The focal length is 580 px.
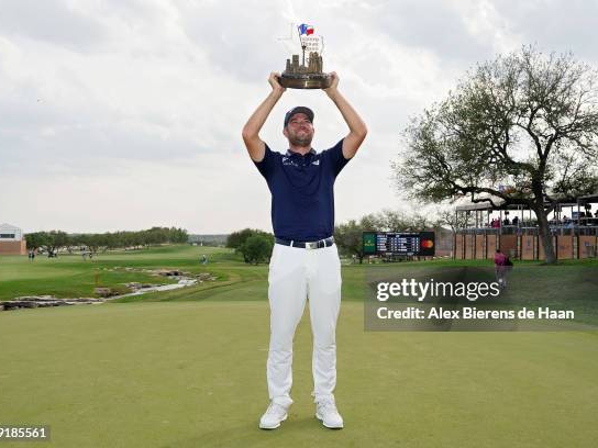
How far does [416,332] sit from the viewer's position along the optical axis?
1022 centimetres

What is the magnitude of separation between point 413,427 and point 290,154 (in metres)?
2.75

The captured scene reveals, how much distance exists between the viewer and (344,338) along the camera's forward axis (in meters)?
9.53

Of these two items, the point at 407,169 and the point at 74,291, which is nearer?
the point at 74,291

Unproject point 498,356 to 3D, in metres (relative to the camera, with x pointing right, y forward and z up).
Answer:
(2.76, 7.94, -1.83)

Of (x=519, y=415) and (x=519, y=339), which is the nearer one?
(x=519, y=415)

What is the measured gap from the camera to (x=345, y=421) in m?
4.90

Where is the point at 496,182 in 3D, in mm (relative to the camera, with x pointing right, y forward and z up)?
(14928, 43418, 3120)

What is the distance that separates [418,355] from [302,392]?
2379mm

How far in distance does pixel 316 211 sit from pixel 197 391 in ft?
7.36

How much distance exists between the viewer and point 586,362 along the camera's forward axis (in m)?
7.52

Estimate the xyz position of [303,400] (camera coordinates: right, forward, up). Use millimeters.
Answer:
(50, 5847, -1793)

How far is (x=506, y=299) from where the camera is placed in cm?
2651

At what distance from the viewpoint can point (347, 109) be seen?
559 cm

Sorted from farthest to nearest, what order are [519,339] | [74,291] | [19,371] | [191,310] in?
[74,291]
[191,310]
[519,339]
[19,371]

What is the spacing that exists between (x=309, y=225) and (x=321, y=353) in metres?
1.24

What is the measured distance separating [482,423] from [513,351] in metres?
3.89

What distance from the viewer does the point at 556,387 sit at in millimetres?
6147

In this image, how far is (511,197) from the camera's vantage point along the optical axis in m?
44.1

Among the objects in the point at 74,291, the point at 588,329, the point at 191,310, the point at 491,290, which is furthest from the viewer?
the point at 74,291

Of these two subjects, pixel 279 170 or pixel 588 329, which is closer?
pixel 279 170

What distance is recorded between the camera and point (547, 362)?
7.50m

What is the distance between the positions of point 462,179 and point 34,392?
40573mm
